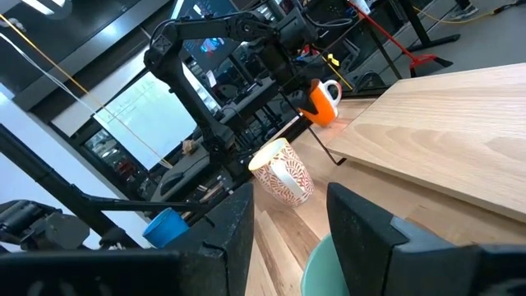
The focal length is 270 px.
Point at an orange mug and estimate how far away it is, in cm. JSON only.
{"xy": [325, 103], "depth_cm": 66.9}
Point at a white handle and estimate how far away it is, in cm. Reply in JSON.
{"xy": [278, 167], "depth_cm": 43.8}
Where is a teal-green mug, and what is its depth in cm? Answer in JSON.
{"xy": [322, 279], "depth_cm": 19.6}
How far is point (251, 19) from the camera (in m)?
0.537
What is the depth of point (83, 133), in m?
3.217
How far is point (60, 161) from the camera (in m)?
3.009
